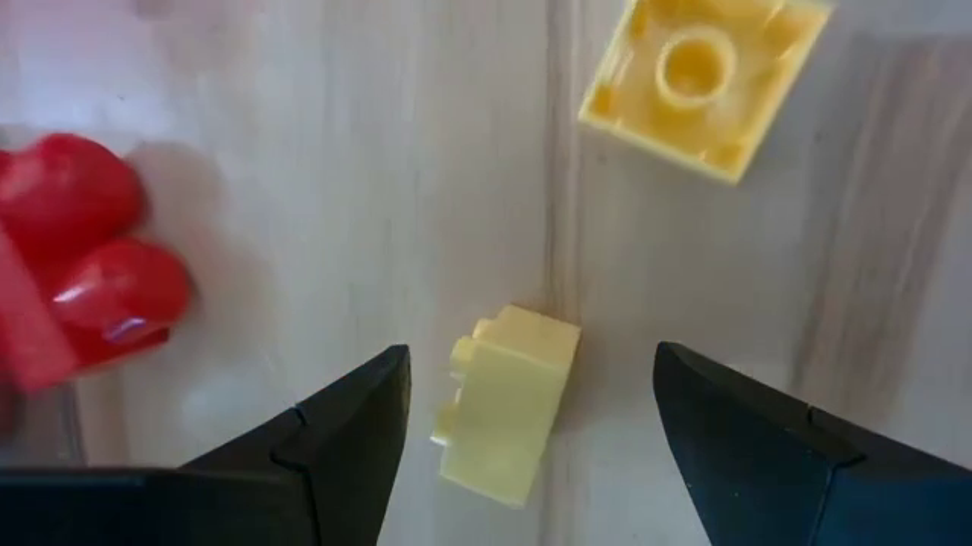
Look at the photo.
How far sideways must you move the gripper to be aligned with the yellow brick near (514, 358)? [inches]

Roughly 0.2 inches to the left.

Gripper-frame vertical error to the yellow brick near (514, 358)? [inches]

A correction of 0.2 inches up.

